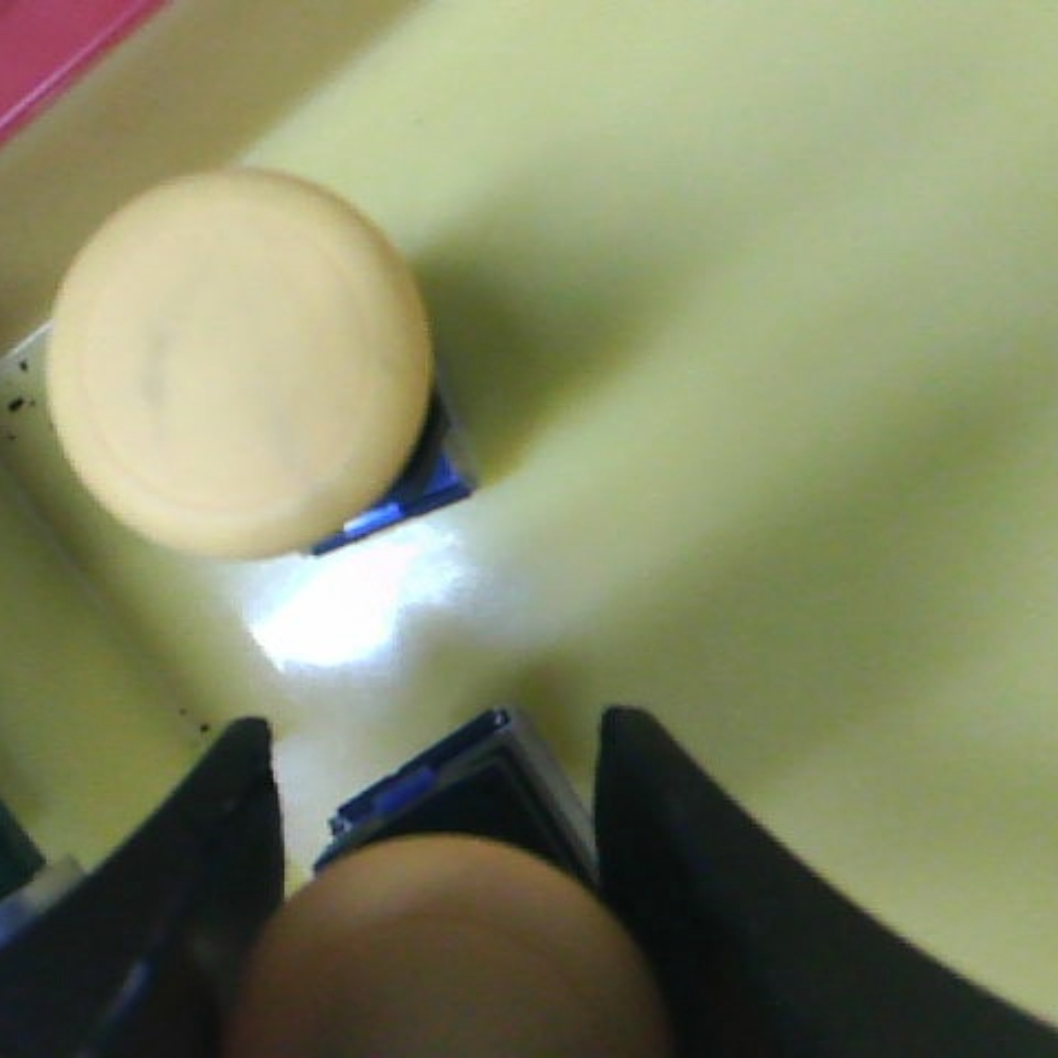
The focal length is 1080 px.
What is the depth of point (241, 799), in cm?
9.4
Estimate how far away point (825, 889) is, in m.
0.080
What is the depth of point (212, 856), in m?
0.085
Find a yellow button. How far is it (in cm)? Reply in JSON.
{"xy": [243, 342], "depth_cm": 10.5}
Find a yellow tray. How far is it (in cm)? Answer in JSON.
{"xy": [785, 274], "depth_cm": 17.2}
